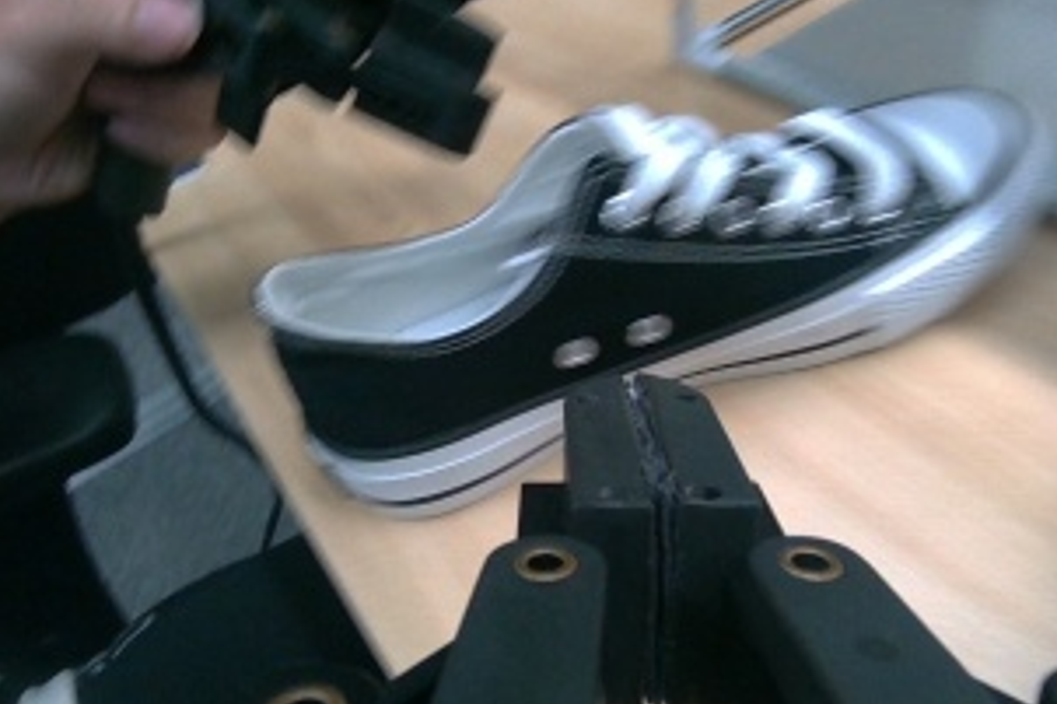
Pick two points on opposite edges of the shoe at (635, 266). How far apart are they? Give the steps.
Actual span ~ 23.9 cm
Endpoints: (300, 394), (1030, 117)
Span in pixels = sqrt((1030 - 300)**2 + (394 - 117)**2) = 781 px
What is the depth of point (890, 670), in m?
0.057
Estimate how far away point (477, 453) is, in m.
0.225
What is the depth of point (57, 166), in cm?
24.8
